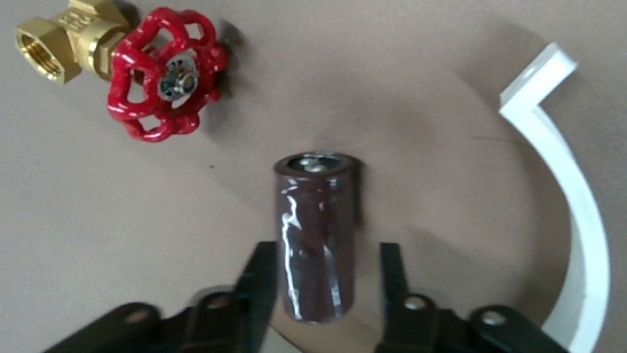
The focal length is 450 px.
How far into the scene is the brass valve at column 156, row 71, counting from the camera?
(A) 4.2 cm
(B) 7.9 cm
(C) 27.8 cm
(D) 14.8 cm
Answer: D
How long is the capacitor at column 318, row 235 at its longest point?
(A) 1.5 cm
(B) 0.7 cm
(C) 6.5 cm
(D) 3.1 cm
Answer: C
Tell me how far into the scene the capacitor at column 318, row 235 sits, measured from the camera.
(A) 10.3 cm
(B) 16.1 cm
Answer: B
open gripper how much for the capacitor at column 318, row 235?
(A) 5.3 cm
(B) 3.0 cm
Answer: B
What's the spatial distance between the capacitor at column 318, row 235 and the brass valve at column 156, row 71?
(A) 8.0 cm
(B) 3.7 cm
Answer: A
